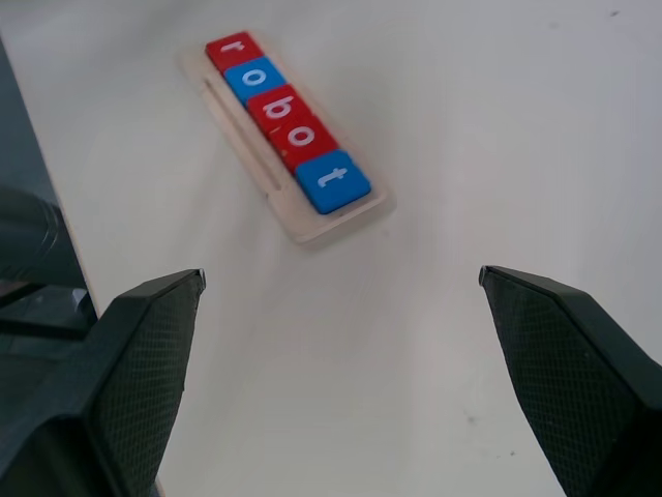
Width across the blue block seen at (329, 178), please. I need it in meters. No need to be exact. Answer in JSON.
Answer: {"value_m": 0.03}
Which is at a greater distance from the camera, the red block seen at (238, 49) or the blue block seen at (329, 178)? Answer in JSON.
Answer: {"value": "red block"}
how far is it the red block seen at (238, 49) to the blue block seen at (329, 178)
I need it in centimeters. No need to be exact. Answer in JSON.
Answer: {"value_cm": 13}
